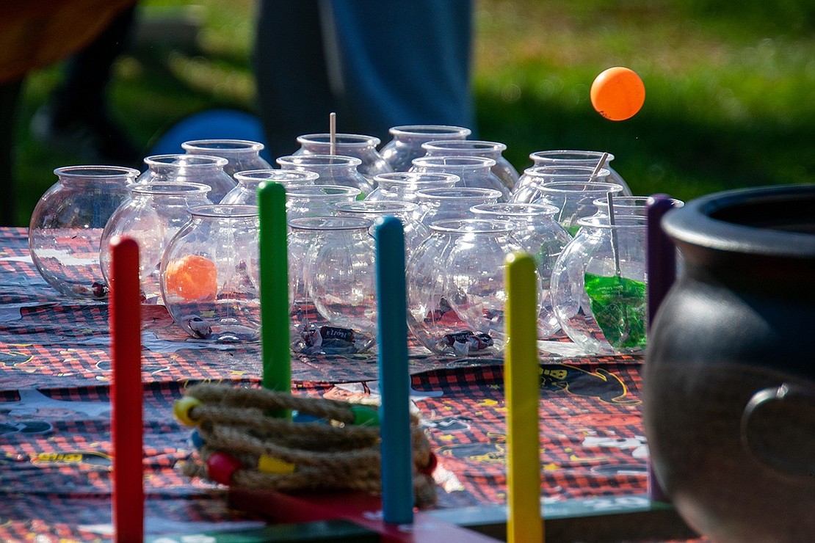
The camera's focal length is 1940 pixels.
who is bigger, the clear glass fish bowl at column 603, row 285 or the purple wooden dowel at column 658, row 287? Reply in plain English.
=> If the clear glass fish bowl at column 603, row 285 and the purple wooden dowel at column 658, row 287 were placed side by side, the bigger would be the purple wooden dowel.
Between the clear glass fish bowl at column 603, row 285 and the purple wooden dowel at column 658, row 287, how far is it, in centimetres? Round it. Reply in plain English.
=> The segment joining the purple wooden dowel at column 658, row 287 and the clear glass fish bowl at column 603, row 285 has a length of 24 centimetres.
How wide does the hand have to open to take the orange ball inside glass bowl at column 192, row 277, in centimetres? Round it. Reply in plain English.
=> The width of the orange ball inside glass bowl at column 192, row 277 is 4 centimetres.
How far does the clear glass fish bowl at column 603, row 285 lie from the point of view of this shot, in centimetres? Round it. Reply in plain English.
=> From the viewpoint of this photo, the clear glass fish bowl at column 603, row 285 is 145 centimetres away.
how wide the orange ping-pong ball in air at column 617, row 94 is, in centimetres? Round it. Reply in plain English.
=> The orange ping-pong ball in air at column 617, row 94 is roughly 4 centimetres across.
